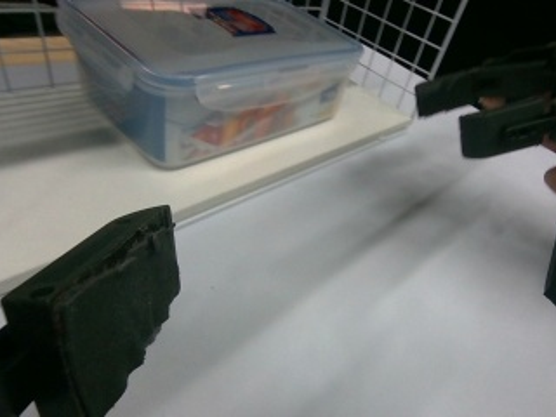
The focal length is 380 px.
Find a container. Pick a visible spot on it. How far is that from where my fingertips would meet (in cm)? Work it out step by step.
Where the fingertips would meet: pixel (358, 233), depth ~ 11.4 cm
Container: pixel (209, 79), depth ~ 21.4 cm
Ahead = object depth - fingertip depth = 21.4 - 11.4 = 10.0 cm
Right of the fingertips ~ -7.6 cm
Down from the fingertips ~ -8.1 cm
Total distance = sqrt(ahead**2 + right**2 + down**2) = sqrt(10.0**2 + (-7.6)**2 + (-8.1)**2) = 14.9 cm
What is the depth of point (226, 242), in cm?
23.2
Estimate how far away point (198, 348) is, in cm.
17.9
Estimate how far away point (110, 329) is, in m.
0.06
